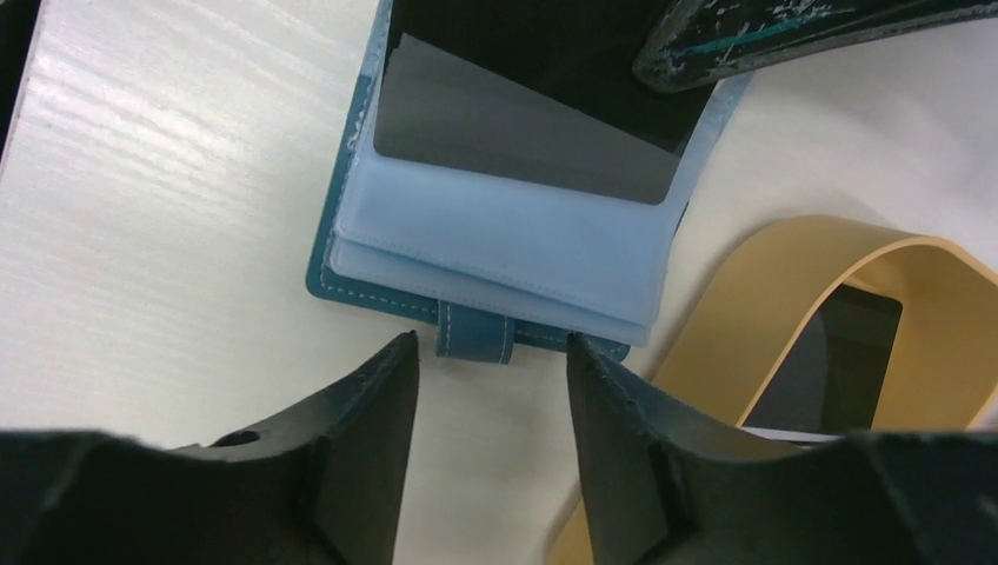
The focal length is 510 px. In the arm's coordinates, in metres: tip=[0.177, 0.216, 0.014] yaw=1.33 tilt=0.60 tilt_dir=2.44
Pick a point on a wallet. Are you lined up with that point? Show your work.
Wallet: at (500, 258)
Where the gripper would land if lowered vertically: (491, 341)
Offset right in the picture ≈ 0.002 m
Offset up in the picture ≈ 0.026 m
Picture right, in the arm's axes = (cos(yaw), sin(yaw)) = (cos(1.33), sin(1.33)) = (0.238, 0.971)
Picture up, in the arm's axes = (-sin(yaw), cos(yaw)) = (-0.971, 0.238)
Move = offset right × picture right + offset up × picture up = 0.002 × (0.238, 0.971) + 0.026 × (-0.971, 0.238) = (-0.025, 0.008) m
Goal = tip + move = (0.177, 0.216) + (-0.025, 0.008) = (0.152, 0.224) m
Length of the move = √((-0.025)² + 0.008²) = 0.026 m
Lined up (within 0.02 m)? 0.026 ≥ 0.02, so no
